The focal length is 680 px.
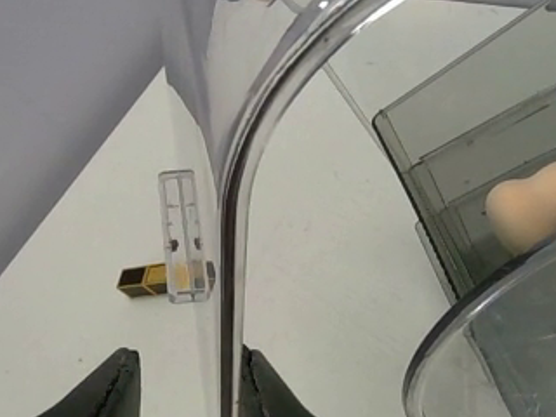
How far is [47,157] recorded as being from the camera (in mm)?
897

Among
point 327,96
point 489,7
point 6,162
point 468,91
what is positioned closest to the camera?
point 468,91

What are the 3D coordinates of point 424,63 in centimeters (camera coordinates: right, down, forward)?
(13.0, -12.9, 64.4)

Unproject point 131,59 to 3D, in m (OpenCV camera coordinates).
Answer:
(-0.200, -0.199, 0.933)

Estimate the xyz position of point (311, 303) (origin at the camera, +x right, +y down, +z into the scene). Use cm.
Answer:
(2.7, 7.8, 55.9)

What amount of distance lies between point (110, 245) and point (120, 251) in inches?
0.94

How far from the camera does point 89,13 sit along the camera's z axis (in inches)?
34.61

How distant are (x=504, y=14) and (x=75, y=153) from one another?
56.3 centimetres

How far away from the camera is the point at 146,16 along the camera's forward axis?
0.93 m

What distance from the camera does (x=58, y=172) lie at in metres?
0.91

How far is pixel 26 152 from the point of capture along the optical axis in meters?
0.88

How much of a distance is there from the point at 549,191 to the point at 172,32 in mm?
736

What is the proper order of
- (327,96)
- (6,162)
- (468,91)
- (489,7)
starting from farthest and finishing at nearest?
1. (6,162)
2. (327,96)
3. (489,7)
4. (468,91)

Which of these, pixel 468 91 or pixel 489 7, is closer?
pixel 468 91

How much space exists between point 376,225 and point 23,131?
0.52 metres

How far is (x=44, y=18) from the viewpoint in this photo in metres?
0.85

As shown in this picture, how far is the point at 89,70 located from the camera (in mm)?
900

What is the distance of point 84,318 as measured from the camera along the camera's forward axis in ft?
2.34

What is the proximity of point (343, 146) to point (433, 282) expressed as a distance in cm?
18.3

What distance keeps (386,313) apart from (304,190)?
0.545 feet

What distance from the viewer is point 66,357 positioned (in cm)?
69.2

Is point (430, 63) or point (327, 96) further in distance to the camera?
point (327, 96)

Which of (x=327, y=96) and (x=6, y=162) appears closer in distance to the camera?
(x=327, y=96)
